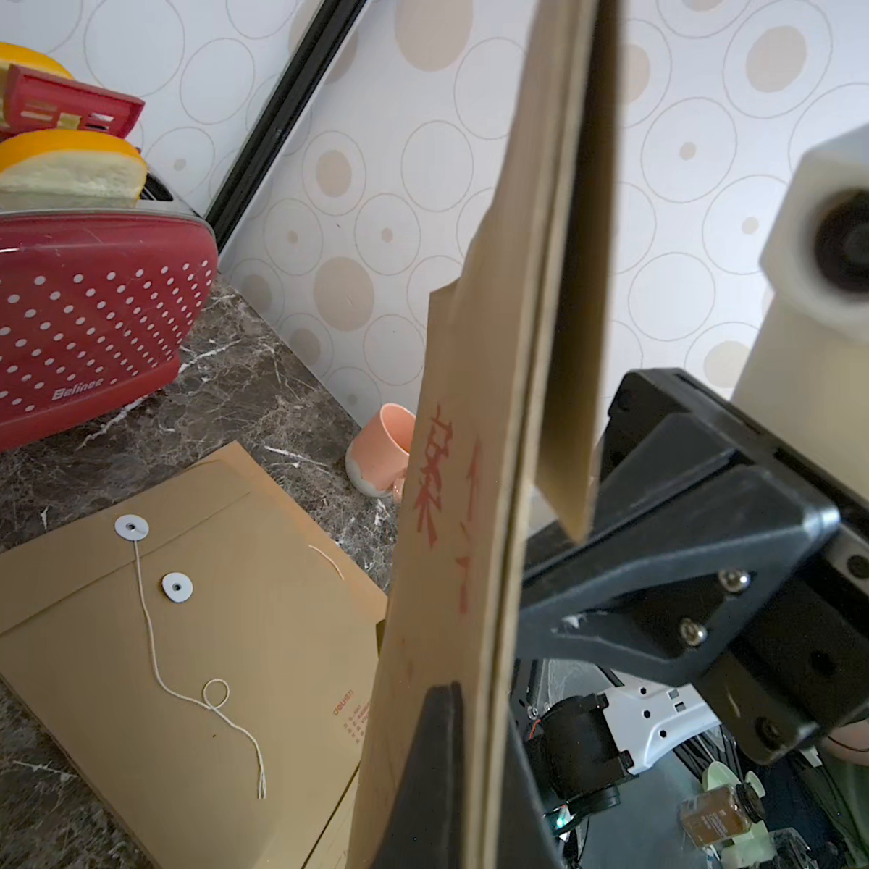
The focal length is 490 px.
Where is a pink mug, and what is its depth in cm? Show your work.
Location: (378, 454)
Endpoints: (370, 496), (385, 404)
Span in pixels = sqrt((385 - 370)**2 + (496 - 404)**2) = 93 px
Physical span ~ 11.5 cm
Depth = focal length * physical span / span in pixels = 490 * 11.5 / 93 = 60.6 cm
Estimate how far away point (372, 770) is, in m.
0.122
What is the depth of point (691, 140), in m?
0.581
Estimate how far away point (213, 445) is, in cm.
52.2
